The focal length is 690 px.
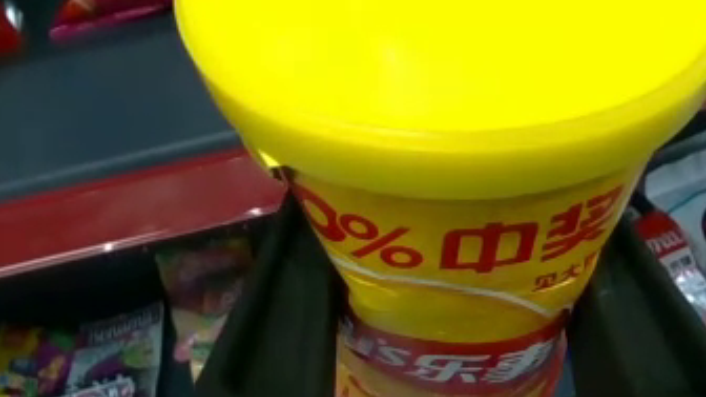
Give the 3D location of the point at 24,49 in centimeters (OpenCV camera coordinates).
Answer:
(-23.2, -10.5, 50.0)

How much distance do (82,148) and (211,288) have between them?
460mm

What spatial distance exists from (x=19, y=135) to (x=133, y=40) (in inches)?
4.32

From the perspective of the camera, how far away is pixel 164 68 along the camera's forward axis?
0.443 metres

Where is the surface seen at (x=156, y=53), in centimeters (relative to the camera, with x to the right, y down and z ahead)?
(-12.9, -9.6, 46.3)

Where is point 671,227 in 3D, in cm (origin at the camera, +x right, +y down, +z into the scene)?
(36.0, 3.4, 74.8)

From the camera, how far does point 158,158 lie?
1.218 ft

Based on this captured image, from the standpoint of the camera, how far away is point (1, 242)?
0.374m

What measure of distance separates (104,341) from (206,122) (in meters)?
0.514

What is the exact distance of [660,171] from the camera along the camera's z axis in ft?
2.576

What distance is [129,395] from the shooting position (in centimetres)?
72.2

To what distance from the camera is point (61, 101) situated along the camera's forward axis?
43.4 cm

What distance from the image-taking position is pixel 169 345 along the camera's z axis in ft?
2.606

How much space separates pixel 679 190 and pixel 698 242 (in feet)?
0.229

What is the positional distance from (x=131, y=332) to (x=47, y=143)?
0.457m

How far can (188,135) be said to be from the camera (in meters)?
0.377

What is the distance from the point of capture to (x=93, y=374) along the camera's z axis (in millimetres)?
772
